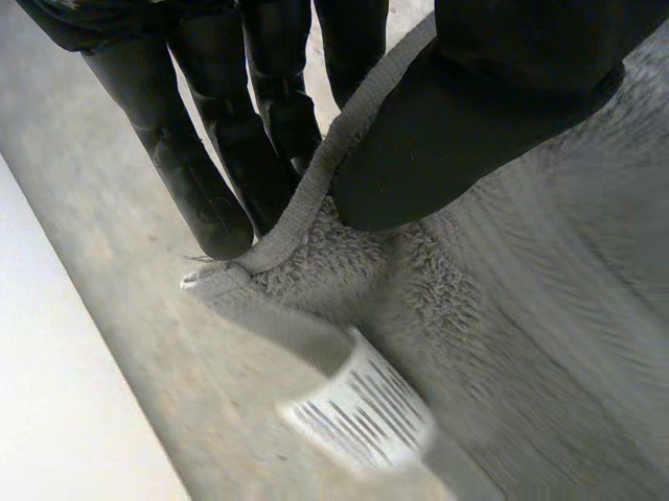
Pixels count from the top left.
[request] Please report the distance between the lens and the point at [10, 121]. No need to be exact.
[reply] 84 centimetres.
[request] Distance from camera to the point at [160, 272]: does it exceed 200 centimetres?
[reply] No.
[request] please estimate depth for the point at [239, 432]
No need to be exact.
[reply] 54 centimetres.
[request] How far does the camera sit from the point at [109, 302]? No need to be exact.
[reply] 67 centimetres.
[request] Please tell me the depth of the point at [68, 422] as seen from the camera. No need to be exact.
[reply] 56 centimetres.
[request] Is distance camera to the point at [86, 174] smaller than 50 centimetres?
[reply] No.
